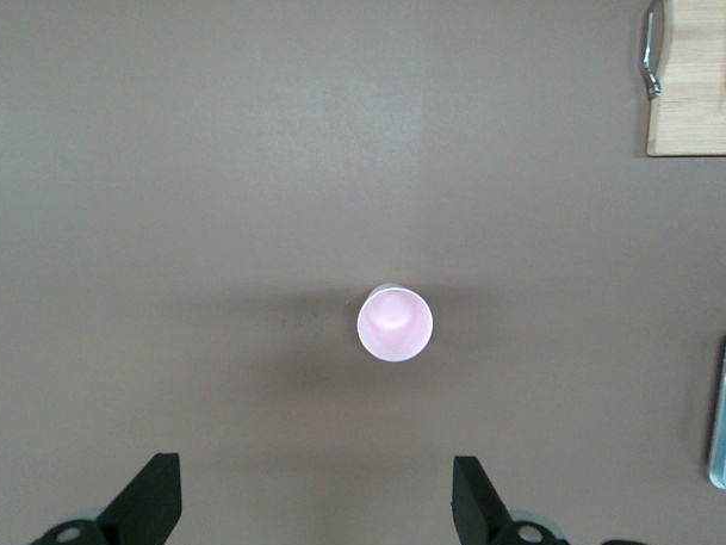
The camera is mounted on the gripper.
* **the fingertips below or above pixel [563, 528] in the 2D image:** above
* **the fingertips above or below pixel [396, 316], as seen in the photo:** below
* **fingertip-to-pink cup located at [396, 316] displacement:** right by 2.6 in, up by 0.0 in, forward by 14.6 in
